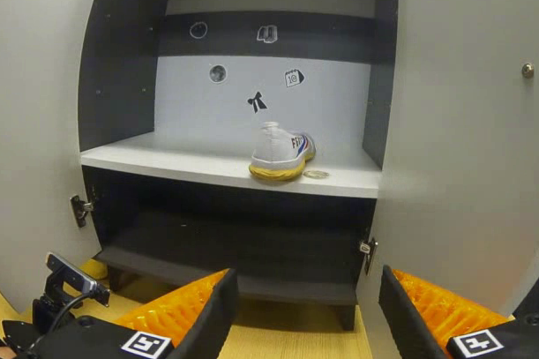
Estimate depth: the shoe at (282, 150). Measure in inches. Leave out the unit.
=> 12.8
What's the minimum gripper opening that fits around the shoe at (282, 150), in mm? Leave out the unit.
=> 65
